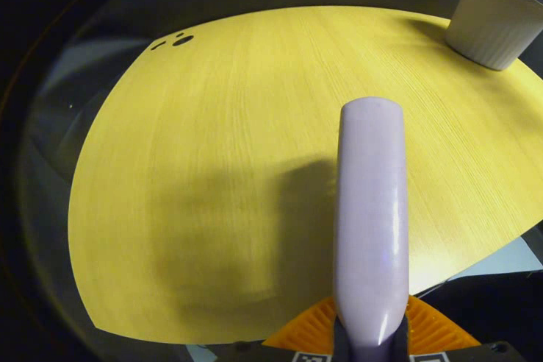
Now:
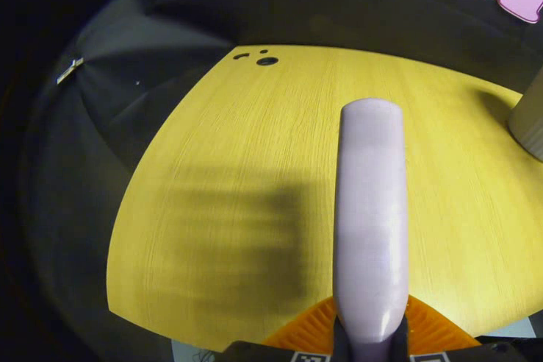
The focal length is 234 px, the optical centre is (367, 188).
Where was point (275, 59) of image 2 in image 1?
[191, 37]
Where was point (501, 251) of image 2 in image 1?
[476, 161]
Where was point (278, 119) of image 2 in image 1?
[196, 85]
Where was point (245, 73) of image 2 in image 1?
[165, 60]
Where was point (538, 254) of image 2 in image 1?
[521, 162]
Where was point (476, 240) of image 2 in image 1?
[441, 152]
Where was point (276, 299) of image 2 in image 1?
[220, 267]
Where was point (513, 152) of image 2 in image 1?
[464, 68]
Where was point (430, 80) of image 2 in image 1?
[353, 19]
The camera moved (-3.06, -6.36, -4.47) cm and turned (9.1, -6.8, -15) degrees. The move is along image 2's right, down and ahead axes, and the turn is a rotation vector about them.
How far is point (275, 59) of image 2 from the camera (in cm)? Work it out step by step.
Same point in image 1: (191, 37)
Lens distortion: too large to triangulate
Depth ≈ 48.2 cm
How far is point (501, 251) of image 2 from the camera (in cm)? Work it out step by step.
Same point in image 1: (476, 161)
Lens distortion: too large to triangulate
Depth ≈ 30.4 cm
